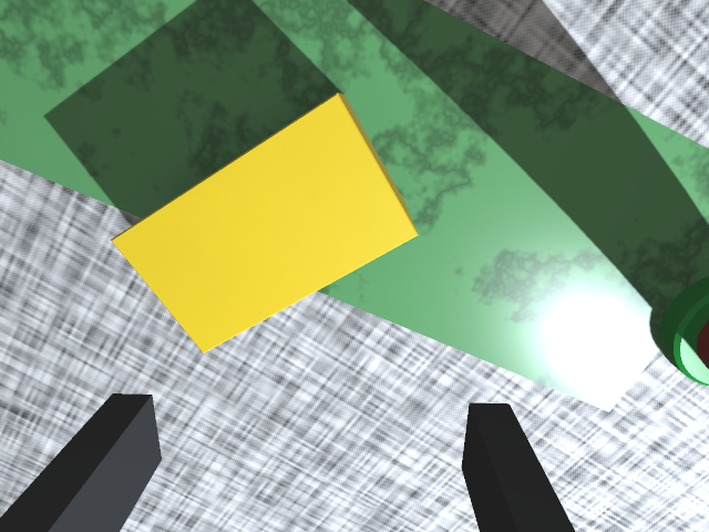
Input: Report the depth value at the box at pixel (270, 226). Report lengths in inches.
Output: 9.1 inches.
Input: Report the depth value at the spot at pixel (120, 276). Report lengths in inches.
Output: 13.2 inches.
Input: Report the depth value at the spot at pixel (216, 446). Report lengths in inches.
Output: 15.4 inches.
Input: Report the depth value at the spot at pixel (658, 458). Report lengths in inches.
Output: 15.2 inches.
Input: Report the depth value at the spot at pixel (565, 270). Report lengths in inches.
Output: 12.8 inches.
